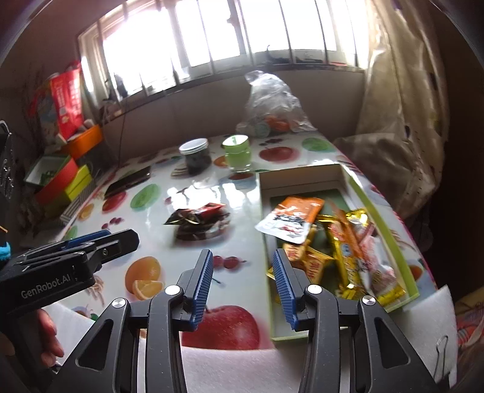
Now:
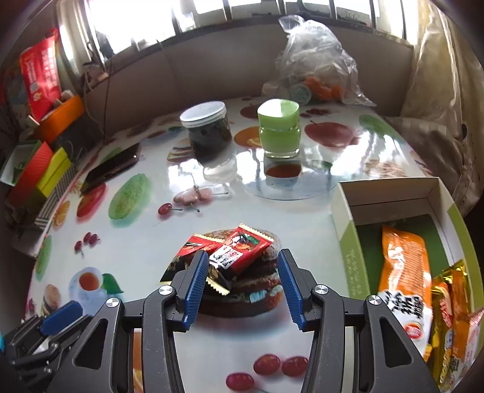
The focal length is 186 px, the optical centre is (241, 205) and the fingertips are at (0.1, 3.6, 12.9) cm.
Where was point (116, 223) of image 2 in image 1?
[136, 210]
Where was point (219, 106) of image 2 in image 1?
[204, 140]
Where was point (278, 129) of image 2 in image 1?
[235, 152]
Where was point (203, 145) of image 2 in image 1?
[194, 166]
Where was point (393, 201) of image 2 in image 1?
[307, 183]
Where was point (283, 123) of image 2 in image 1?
[238, 148]
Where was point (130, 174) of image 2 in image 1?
[145, 184]
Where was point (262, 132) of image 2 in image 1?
[227, 155]
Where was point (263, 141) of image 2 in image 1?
[228, 162]
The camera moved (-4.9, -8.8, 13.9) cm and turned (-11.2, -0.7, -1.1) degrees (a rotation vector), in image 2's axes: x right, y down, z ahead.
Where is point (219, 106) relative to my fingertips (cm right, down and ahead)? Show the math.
In image 1: (204, 140)
Lens distortion: too large to triangulate
Estimated depth ≈ 24.2 cm
Right of the camera ≈ -3.2 cm
Down from the camera ≈ -14.5 cm
From the fingertips = (right, down, depth) - fingertips = (-3.2, -14.5, 24.2) - (0.1, 3.6, 12.9) = (-3.3, -18.1, 11.3) cm
Is that point where the fingertips would close? no
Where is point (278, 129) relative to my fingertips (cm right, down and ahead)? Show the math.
In image 1: (235, 152)
Lens distortion: too large to triangulate
Estimated depth ≈ 20.0 cm
Right of the camera ≈ 4.3 cm
Down from the camera ≈ -8.8 cm
From the fingertips = (right, down, depth) - fingertips = (4.3, -8.8, 20.0) - (0.1, 3.6, 12.9) = (4.2, -12.4, 7.1) cm
Is that point where the fingertips would close? no
